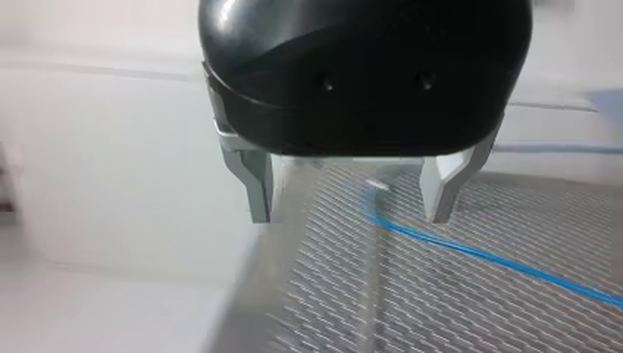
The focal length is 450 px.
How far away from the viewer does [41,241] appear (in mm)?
1540

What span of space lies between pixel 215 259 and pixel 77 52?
2.634 ft

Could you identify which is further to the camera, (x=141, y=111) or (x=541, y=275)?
(x=141, y=111)

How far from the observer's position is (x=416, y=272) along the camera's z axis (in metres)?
0.480

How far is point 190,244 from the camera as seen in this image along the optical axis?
4.842 ft

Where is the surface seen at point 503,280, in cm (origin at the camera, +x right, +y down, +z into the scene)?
(19.9, 9.5, 47.7)

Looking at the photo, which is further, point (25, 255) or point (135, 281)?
point (25, 255)

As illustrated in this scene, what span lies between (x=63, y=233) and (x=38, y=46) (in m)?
0.634

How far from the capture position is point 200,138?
130.7 cm

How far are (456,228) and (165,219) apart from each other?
3.601ft

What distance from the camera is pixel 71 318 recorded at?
135.2cm

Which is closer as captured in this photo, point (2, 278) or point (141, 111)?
point (141, 111)

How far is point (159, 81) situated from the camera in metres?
1.249

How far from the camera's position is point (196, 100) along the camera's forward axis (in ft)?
4.130

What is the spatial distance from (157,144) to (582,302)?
1179 mm

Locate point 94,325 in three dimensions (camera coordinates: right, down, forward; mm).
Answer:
(-659, 402, 1331)

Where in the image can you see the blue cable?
(476, 255)

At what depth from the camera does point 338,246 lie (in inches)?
20.58
